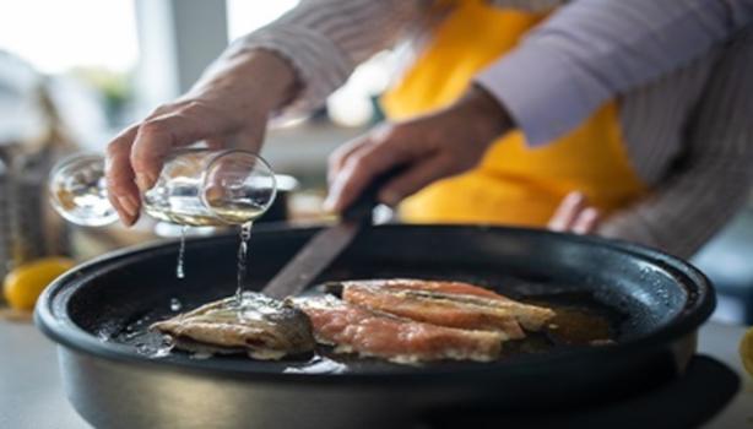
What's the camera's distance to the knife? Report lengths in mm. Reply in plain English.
The knife has a depth from the camera of 999mm.
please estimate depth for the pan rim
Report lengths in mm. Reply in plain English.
The camera sees the pan rim at a depth of 686mm.
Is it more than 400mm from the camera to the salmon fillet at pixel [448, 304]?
Yep
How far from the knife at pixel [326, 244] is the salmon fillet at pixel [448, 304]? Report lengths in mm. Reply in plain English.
A straight line from the salmon fillet at pixel [448, 304] to the knife at pixel [326, 244] would be 155mm long.
